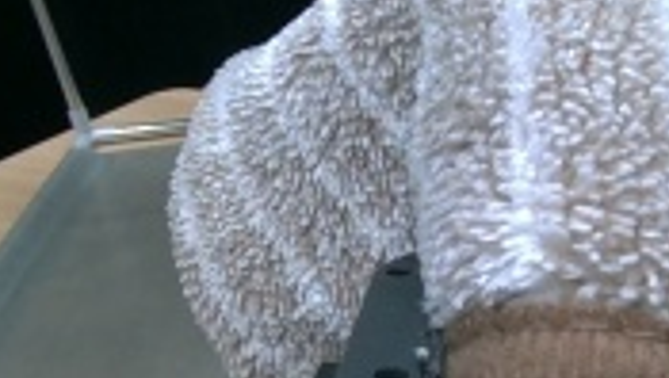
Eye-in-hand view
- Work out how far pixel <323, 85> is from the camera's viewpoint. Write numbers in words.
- eleven centimetres
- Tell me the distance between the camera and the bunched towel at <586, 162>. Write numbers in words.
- eight centimetres
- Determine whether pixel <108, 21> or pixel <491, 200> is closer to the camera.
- pixel <491, 200>
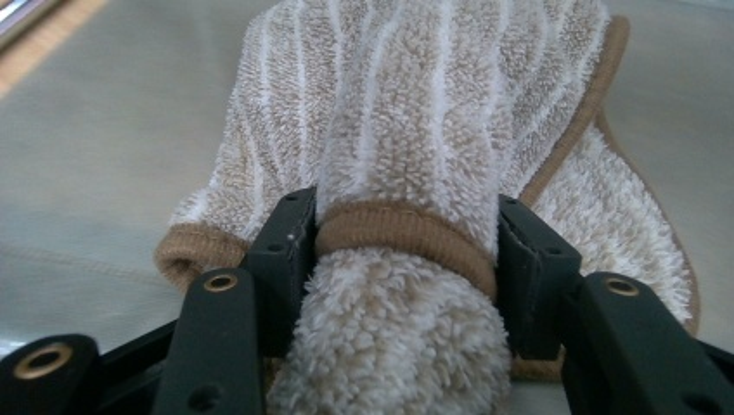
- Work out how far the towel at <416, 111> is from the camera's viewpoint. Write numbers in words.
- nine centimetres
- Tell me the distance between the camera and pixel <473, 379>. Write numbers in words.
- six centimetres
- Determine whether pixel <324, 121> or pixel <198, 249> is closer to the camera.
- pixel <198, 249>
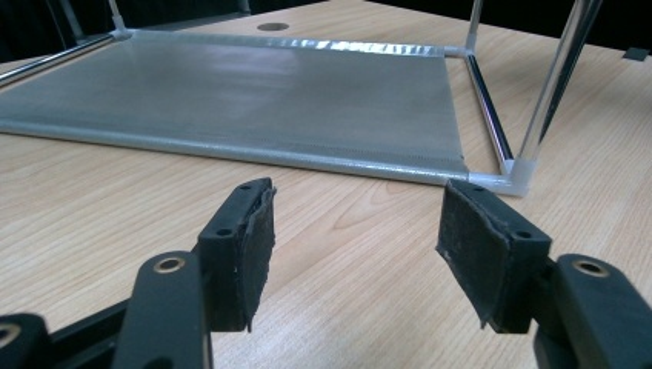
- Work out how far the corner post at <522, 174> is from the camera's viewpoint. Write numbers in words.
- twenty centimetres
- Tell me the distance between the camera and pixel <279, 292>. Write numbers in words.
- sixteen centimetres
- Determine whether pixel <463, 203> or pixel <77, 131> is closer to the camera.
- pixel <463, 203>
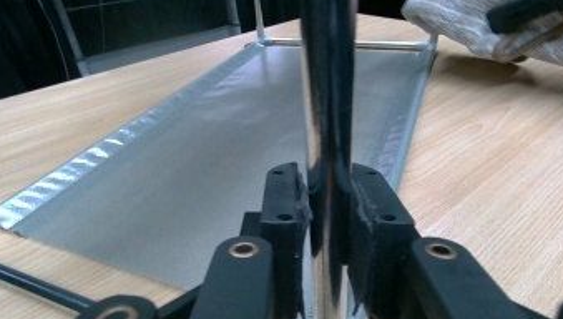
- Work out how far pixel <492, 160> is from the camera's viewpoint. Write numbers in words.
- twenty-seven centimetres
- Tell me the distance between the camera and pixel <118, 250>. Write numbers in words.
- twenty-three centimetres
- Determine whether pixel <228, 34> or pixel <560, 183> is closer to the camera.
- pixel <560, 183>
